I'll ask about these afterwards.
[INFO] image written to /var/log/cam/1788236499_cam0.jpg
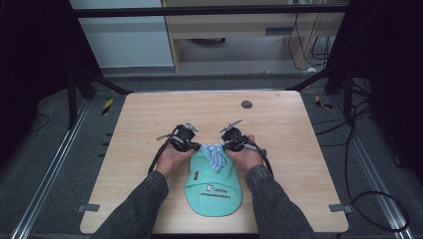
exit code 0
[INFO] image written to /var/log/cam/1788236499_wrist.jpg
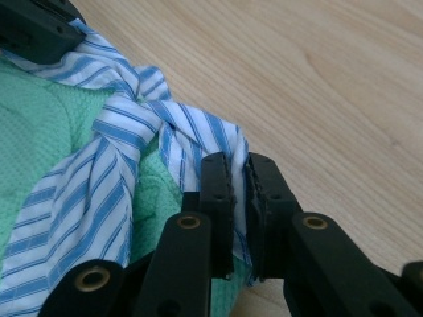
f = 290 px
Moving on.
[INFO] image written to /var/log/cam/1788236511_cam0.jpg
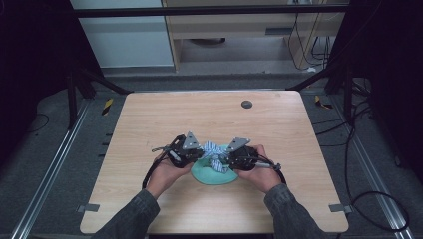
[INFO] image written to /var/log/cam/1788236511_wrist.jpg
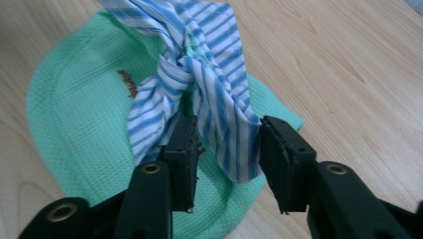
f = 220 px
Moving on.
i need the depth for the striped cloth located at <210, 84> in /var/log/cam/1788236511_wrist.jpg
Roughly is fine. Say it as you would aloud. nine centimetres
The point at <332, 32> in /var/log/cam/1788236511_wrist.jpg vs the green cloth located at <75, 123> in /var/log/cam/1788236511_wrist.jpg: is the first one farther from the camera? yes
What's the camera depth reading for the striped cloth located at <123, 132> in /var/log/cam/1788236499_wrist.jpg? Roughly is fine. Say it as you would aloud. nine centimetres
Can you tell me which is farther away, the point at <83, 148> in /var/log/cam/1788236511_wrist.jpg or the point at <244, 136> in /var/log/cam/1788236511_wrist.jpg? the point at <83, 148> in /var/log/cam/1788236511_wrist.jpg
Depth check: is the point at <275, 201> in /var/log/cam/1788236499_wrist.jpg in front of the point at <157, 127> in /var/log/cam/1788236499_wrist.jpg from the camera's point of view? yes
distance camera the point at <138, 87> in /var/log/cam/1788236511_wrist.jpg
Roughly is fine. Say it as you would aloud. fifteen centimetres
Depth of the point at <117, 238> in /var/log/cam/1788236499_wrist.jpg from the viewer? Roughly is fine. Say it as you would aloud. eight centimetres
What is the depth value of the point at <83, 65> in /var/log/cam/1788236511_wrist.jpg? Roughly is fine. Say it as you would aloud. fifteen centimetres
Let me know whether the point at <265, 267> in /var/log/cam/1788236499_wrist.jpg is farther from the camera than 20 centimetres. no
